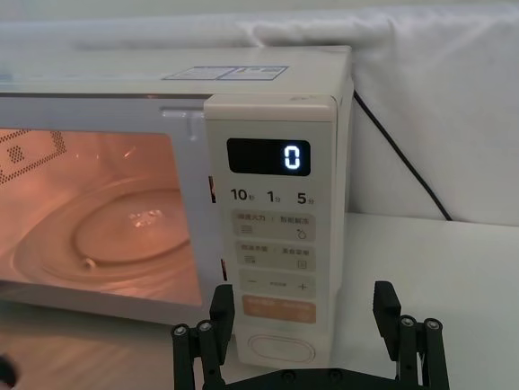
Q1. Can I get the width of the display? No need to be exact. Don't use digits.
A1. two centimetres

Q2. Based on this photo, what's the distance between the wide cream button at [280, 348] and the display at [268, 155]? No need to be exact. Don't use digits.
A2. eighteen centimetres

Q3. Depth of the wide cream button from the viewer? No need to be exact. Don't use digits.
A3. thirty centimetres

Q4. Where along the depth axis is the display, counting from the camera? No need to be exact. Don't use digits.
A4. twenty-two centimetres

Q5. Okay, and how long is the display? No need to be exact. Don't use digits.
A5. five centimetres

